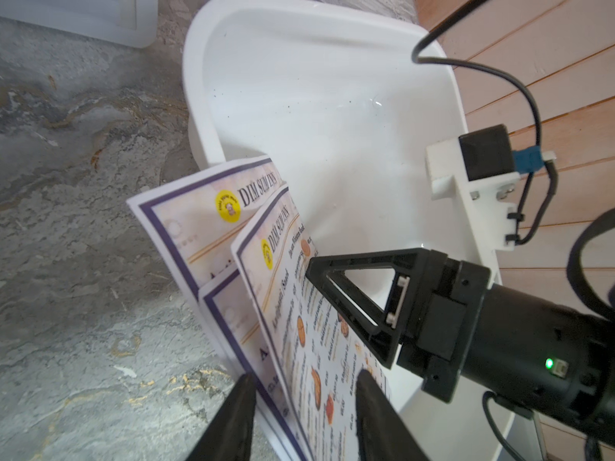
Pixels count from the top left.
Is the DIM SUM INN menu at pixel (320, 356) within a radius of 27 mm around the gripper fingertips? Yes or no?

no

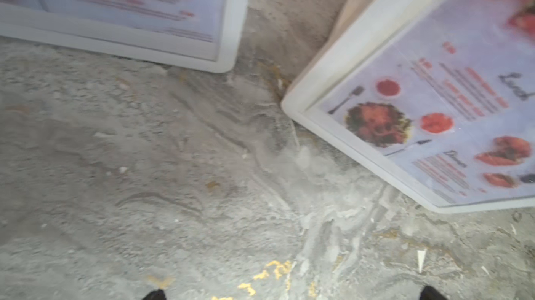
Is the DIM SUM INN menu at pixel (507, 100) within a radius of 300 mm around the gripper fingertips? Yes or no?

yes

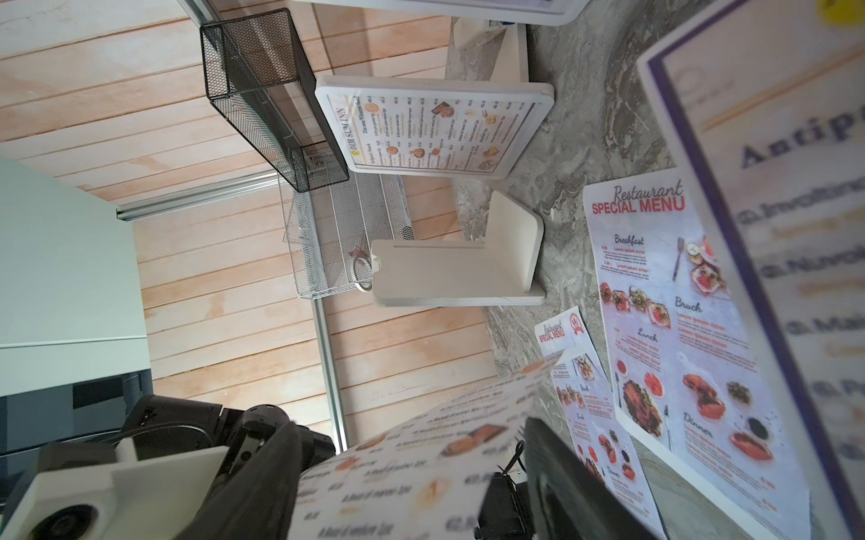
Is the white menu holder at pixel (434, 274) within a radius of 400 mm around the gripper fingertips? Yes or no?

yes

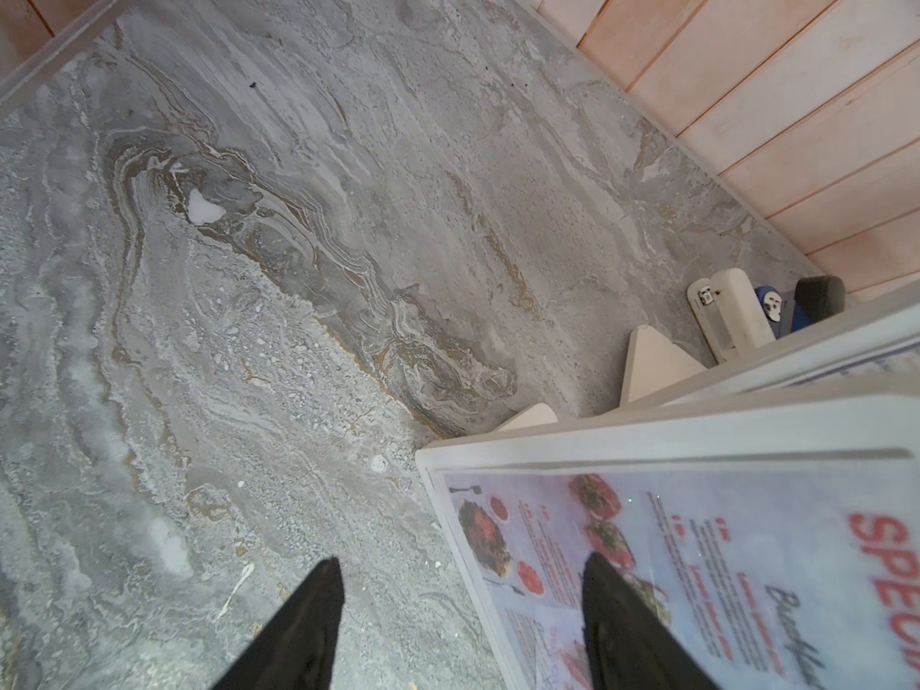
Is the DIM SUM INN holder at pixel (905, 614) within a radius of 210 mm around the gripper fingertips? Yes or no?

yes

